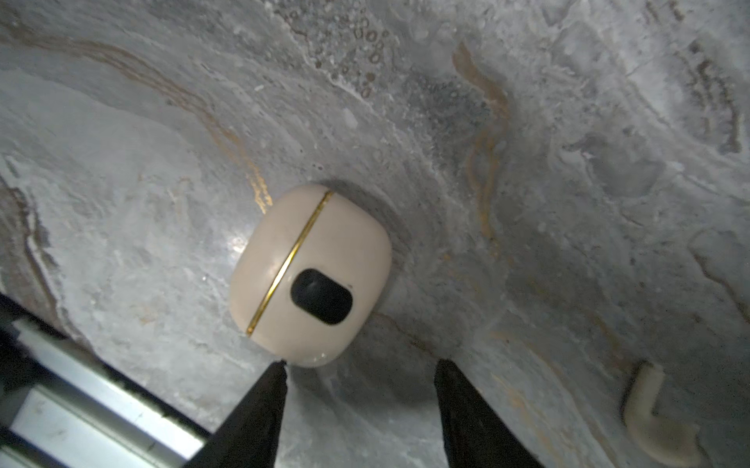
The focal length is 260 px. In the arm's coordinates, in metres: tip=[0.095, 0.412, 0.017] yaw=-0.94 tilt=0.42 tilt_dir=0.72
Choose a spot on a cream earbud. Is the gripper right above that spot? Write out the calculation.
Cream earbud: pixel (653, 422)
Where the gripper would land: (359, 361)
Error right in the picture ≈ 0.110 m
Error up in the picture ≈ -0.017 m
Picture right, in the arm's axes = (cos(yaw), sin(yaw)) = (cos(-0.94), sin(-0.94)) = (0.590, -0.808)
Picture up, in the arm's axes = (-sin(yaw), cos(yaw)) = (0.808, 0.590)
Move = error right * picture right + error up * picture up = 0.110 * (0.590, -0.808) + (-0.017) * (0.808, 0.590) = (0.051, -0.099) m
Goal = tip + move = (0.095, 0.412) + (0.051, -0.099) = (0.146, 0.313) m
Distance to move = sqrt(0.051^2 + (-0.099)^2) = 0.111 m
Lined up (within 0.02 m)? 0.111 >= 0.02, so no
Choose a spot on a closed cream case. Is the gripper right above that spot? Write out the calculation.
Closed cream case: pixel (311, 275)
Where the gripper would land: (359, 361)
Error right in the picture ≈ -0.014 m
Error up in the picture ≈ 0.037 m
Picture right, in the arm's axes = (cos(yaw), sin(yaw)) = (cos(-0.94), sin(-0.94)) = (0.590, -0.808)
Picture up, in the arm's axes = (-sin(yaw), cos(yaw)) = (0.808, 0.590)
Move = error right * picture right + error up * picture up = -0.014 * (0.590, -0.808) + 0.037 * (0.808, 0.590) = (0.022, 0.033) m
Goal = tip + move = (0.095, 0.412) + (0.022, 0.033) = (0.117, 0.445) m
Distance to move = sqrt(0.022^2 + 0.033^2) = 0.040 m
Lined up (within 0.02 m)? 0.040 >= 0.02, so no
